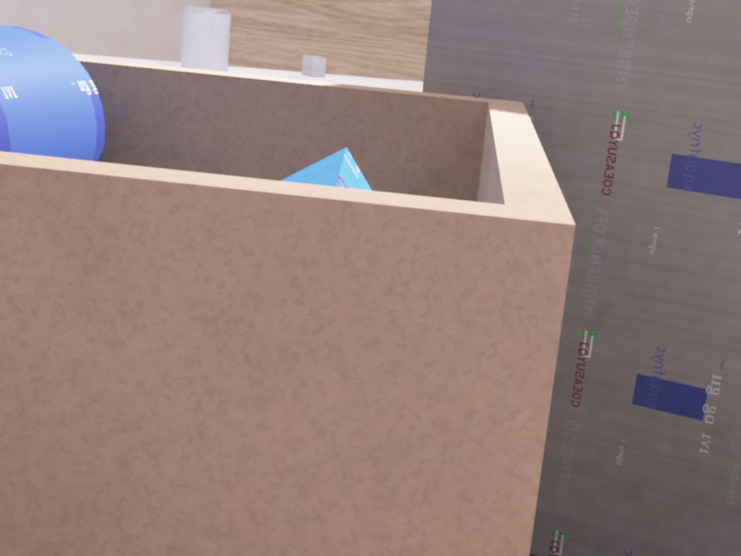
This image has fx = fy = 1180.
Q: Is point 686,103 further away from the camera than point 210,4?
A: No.
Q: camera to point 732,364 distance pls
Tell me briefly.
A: Looking through the camera, point 732,364 is about 39.9cm away.
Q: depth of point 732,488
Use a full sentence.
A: Seen from the camera, point 732,488 lies at a depth of 40.7cm.
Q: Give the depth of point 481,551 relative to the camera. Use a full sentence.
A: The distance between the camera and point 481,551 comes out to 21.9cm.
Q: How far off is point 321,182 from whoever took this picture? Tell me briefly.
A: Measured from the camera, point 321,182 is 29.3cm away.
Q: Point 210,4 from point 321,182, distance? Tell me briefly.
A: The Euclidean distance from point 210,4 to point 321,182 measures 343.9cm.
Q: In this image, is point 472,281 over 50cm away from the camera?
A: No.
